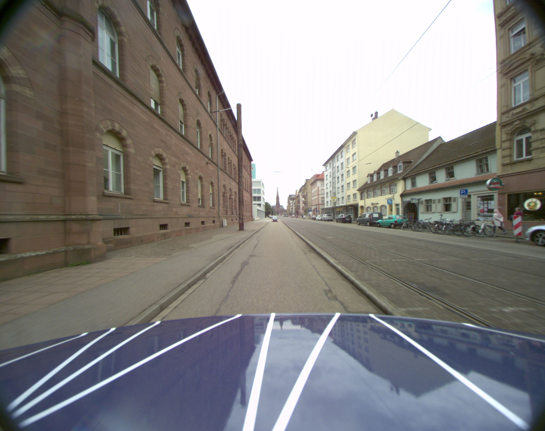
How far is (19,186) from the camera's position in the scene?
4.64 meters

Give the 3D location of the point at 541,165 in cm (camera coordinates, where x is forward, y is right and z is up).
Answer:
(1179, 1648, 318)

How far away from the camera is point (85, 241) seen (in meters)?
5.79

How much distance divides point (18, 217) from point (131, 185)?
4.71 metres

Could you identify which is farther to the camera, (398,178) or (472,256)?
(398,178)

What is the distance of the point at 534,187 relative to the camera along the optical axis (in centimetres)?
1202

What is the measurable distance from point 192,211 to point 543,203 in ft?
85.5

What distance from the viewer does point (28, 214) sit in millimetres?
4836

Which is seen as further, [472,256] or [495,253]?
[495,253]

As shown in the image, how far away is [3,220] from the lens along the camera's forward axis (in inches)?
173

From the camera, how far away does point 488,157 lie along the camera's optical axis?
1514 cm

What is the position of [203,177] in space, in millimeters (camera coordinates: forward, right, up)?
(18140, -6643, 3761)

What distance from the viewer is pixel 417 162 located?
24926mm

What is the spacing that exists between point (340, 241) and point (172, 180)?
37.2ft

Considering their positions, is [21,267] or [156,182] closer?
[21,267]

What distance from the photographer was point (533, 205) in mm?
12142

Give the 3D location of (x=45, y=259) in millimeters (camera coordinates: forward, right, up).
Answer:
(5002, -5970, -1091)

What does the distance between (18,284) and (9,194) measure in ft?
6.90

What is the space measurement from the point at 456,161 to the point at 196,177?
2378cm

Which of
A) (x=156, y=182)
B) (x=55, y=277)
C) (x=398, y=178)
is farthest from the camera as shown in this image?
(x=398, y=178)

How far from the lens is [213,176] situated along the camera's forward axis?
2085cm

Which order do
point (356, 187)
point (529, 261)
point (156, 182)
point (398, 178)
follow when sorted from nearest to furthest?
point (529, 261) < point (156, 182) < point (398, 178) < point (356, 187)

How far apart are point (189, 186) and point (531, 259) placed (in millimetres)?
18100
